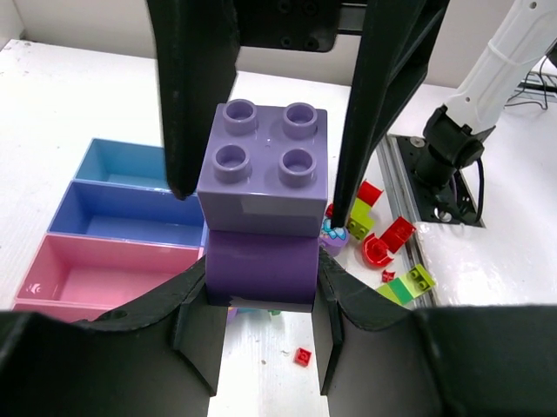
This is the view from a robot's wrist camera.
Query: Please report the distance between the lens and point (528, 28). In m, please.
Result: About 0.37 metres.
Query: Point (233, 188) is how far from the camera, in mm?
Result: Its depth is about 81 millimetres.
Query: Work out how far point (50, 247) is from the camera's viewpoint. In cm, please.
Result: The camera is 36 centimetres from point (50, 247).
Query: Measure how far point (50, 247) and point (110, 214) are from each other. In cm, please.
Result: I'd say 10 centimetres.
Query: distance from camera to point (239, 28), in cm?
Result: Around 13 centimetres.
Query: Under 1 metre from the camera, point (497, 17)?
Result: Yes
